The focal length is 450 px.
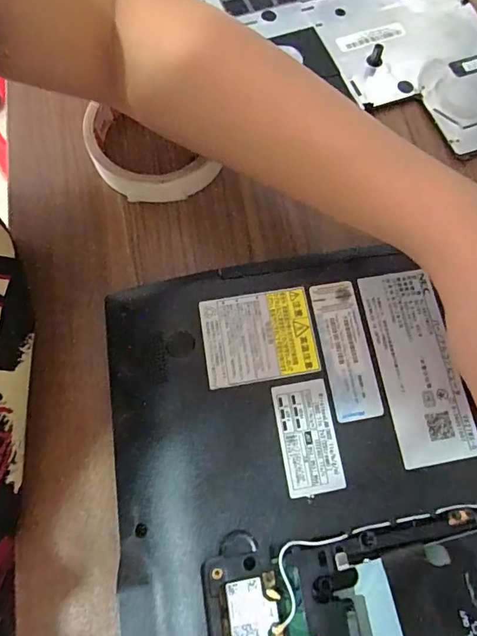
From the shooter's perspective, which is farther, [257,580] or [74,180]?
[74,180]

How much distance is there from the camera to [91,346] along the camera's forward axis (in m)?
0.26

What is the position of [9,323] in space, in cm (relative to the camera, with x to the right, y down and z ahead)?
(-10.7, 0.2, 22.3)

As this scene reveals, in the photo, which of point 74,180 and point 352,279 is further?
point 74,180

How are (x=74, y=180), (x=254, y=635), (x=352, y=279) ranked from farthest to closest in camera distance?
(x=74, y=180) → (x=352, y=279) → (x=254, y=635)

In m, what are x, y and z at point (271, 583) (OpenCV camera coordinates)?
(0.016, 0.117, 0.205)

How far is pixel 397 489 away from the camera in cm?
20.7

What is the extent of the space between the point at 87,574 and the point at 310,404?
135 mm

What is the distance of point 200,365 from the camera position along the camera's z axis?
0.22 metres

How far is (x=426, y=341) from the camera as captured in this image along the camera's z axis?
0.22 meters

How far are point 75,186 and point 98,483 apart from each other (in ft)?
0.59

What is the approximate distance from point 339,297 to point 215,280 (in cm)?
6.6

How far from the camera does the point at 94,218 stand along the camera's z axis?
0.29 metres

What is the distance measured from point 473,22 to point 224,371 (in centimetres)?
33.8

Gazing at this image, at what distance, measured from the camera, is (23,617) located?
0.735ft

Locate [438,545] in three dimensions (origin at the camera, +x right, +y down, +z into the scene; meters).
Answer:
(0.089, 0.101, 0.200)

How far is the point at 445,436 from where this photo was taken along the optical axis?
0.21 meters

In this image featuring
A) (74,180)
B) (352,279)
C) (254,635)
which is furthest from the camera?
(74,180)

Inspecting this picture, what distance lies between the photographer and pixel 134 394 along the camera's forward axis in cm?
22.8

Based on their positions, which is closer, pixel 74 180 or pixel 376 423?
pixel 376 423

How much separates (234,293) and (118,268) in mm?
84

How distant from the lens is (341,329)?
226mm

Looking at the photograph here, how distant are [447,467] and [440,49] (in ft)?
0.98
